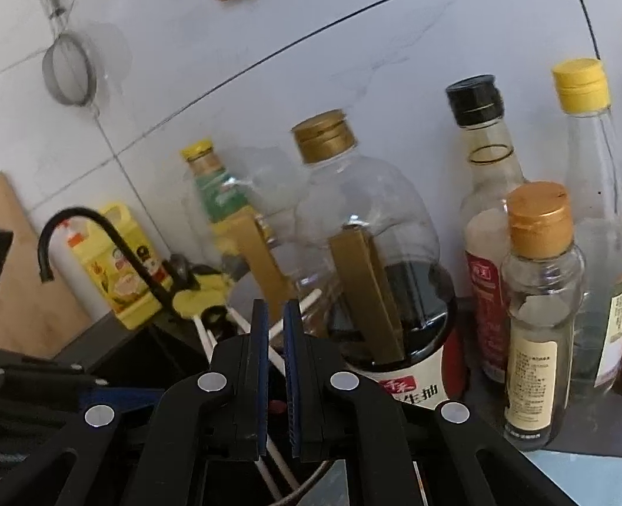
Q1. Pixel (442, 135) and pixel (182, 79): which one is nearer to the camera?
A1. Pixel (442, 135).

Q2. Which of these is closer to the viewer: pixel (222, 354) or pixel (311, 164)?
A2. Pixel (222, 354).

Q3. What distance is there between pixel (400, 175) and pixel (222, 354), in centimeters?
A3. 16.9 cm.

